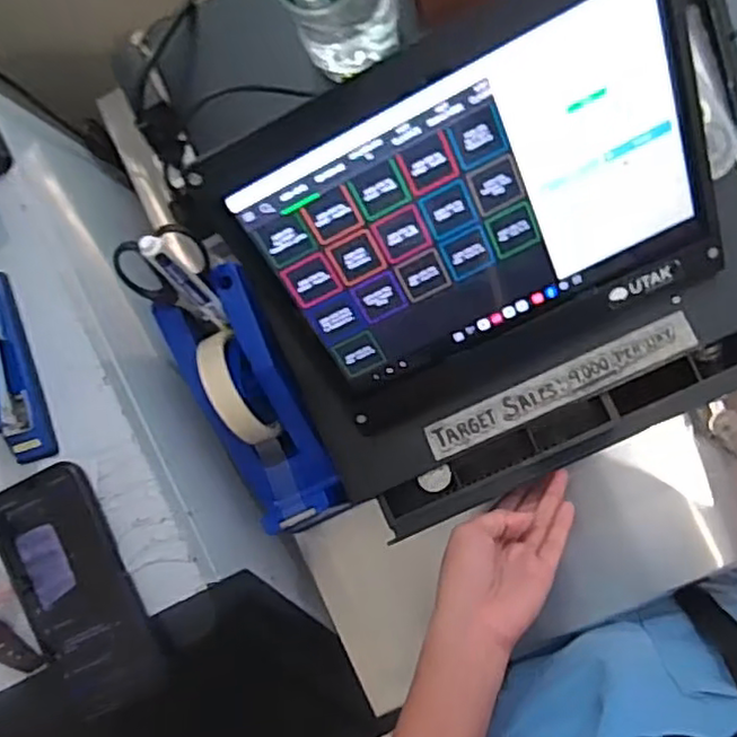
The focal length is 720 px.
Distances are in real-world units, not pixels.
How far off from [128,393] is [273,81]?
0.898 ft

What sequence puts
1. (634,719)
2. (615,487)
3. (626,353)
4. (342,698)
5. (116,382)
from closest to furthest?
(634,719), (626,353), (116,382), (342,698), (615,487)

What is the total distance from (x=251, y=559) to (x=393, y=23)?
15.95 inches

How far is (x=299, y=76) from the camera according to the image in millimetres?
614

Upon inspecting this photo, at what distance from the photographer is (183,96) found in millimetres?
594

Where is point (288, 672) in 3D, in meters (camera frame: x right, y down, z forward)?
(-0.077, 0.298, 0.678)

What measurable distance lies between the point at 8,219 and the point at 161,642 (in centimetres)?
32.2

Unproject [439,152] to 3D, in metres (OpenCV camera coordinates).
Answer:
(0.040, -0.112, 0.401)

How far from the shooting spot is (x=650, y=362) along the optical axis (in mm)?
475

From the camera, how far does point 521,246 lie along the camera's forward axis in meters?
0.44

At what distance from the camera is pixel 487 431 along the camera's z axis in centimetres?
49.7

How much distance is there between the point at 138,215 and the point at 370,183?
1.300 ft

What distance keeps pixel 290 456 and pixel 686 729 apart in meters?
0.33

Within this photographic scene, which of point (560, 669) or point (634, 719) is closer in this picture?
point (634, 719)

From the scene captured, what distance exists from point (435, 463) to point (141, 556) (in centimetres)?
21.8

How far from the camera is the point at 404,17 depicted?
52.4 centimetres

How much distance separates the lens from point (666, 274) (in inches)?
17.65

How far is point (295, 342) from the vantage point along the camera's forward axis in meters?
0.48

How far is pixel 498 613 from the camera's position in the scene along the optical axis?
0.42 m

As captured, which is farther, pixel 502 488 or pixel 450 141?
pixel 502 488

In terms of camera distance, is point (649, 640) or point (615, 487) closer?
point (649, 640)

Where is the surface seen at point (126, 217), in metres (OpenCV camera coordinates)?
(-0.222, -0.135, 0.718)

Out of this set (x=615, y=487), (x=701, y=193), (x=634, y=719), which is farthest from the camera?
(x=615, y=487)
